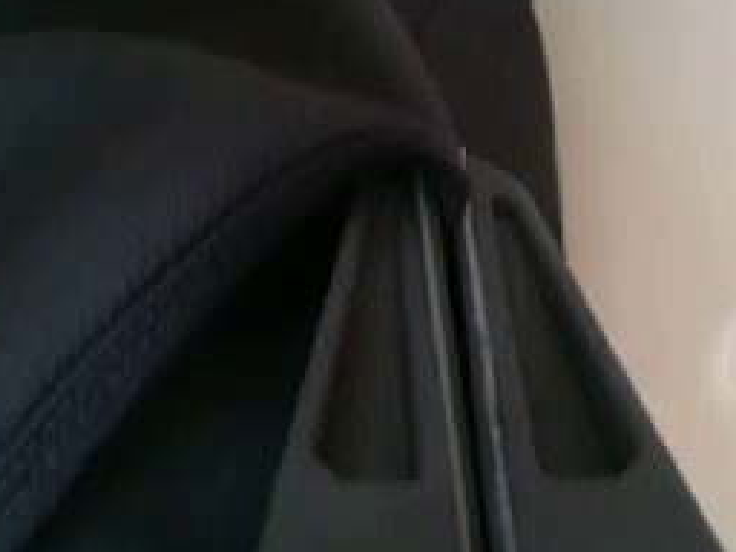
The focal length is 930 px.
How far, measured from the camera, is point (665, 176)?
0.652 feet

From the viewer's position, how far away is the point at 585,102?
223 millimetres

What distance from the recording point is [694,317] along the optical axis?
17.7cm

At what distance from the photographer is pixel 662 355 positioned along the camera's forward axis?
177 millimetres

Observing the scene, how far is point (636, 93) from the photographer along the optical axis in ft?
0.703

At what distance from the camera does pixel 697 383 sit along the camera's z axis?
0.559ft

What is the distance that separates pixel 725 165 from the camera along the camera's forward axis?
0.193 m

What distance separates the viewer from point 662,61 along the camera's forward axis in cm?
21.5

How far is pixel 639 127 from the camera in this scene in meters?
0.210
